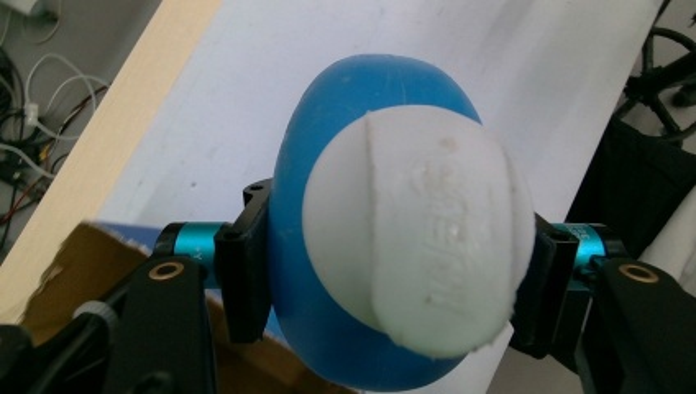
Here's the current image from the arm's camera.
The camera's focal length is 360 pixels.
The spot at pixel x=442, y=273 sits 59 mm from the camera.
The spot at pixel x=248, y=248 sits 79 mm from the camera.
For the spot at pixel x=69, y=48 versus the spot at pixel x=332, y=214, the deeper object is the spot at pixel x=69, y=48.
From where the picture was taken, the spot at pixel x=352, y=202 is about 65 mm away.
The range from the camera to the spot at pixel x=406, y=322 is 59 mm.
